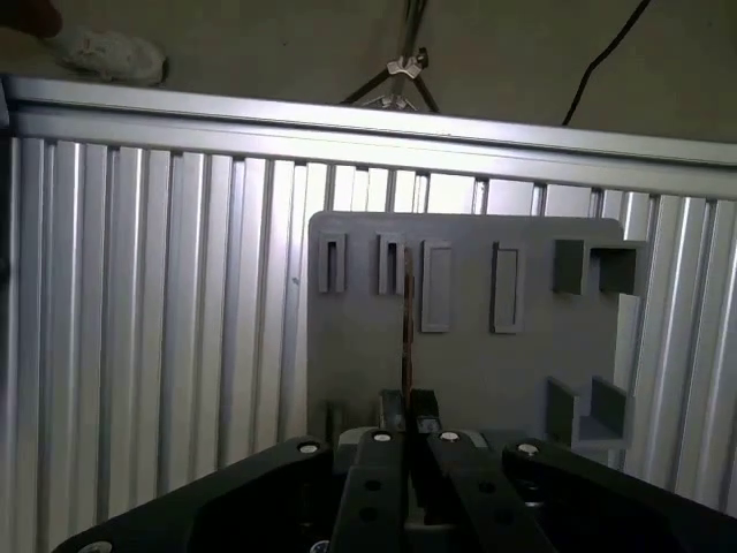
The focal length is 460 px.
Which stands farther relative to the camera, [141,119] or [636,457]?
[636,457]

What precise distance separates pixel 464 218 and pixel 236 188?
14.9cm

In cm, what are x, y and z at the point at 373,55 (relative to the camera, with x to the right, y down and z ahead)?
(1.0, -51.0, 102.4)

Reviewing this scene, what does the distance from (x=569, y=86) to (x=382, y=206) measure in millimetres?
985

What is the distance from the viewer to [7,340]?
29.6 centimetres

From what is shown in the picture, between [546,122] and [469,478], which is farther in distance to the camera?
[546,122]

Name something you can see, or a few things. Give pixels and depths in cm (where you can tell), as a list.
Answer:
- worktop [174, 324]: 30.0 cm
- ram [405, 324]
- grey holder plate [530, 358]: 30.2 cm

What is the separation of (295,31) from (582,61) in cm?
67.1

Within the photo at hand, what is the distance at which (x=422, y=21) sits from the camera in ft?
3.423

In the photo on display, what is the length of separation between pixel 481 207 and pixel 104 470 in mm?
311

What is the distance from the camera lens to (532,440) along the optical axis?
12.2cm

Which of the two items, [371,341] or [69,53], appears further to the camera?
[69,53]

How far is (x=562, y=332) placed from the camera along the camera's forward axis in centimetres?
30.2

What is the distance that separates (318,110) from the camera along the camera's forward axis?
0.289 m

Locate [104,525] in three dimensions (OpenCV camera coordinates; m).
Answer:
(-0.048, 0.044, 0.082)

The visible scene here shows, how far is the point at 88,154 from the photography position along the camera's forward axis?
0.287 metres

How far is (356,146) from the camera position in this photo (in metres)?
0.293

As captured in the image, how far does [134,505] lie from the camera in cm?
30.7
